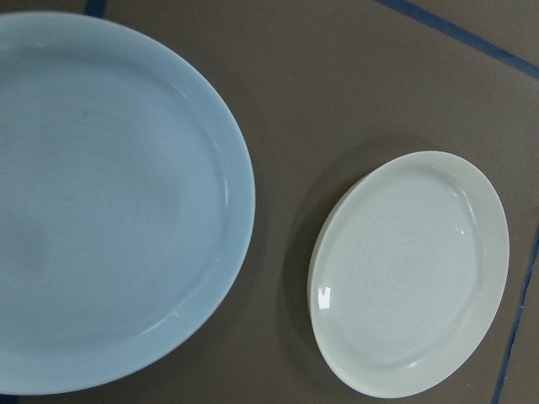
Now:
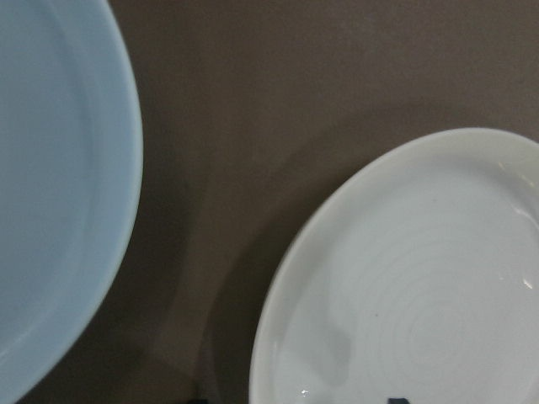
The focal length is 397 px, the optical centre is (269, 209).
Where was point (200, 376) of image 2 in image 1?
[278, 304]
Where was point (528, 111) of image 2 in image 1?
[452, 131]
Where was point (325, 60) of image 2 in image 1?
[332, 121]
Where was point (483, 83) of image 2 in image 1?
[423, 119]
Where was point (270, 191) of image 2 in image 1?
[308, 198]
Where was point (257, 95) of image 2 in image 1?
[298, 147]
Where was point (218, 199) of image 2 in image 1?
[282, 206]
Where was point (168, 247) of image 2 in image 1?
[258, 235]
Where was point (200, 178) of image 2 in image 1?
[272, 196]
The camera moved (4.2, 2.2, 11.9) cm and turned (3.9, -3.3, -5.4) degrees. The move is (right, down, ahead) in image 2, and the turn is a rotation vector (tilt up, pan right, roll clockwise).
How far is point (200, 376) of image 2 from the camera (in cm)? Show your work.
Match in image 1: (278, 304)
Lens distortion: small
Corrected for the turn = (278, 304) rotated by (-3.9, 3.3, 5.4) degrees = (291, 335)
Parallax in x = 291 - 200 = 91 px
Pixels from centre = 291 - 269 = 22 px
Depth = (focal length · move right - pixels from centre · move ahead) / parallax = (397 · 4.2 - 22 · 11.9) / 91 = (1667.4 - 261.8) / 91 = 1405.6 / 91 = 15.4 cm
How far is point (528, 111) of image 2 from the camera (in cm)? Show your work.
Match in image 1: (452, 131)
Lens distortion: small
Corrected for the turn = (452, 131) rotated by (-3.9, 3.3, 5.4) degrees = (484, 176)
Parallax in y = 176 - 111 = 65 px
Pixels from centre = 176 - 209 = -33 px
Depth = (focal length · move down - pixels from centre · move ahead) / parallax = (397 · 2.2 - (-33) · 11.9) / 65 = (873.4 - (-392.7)) / 65 = 1266.1 / 65 = 19.5 cm
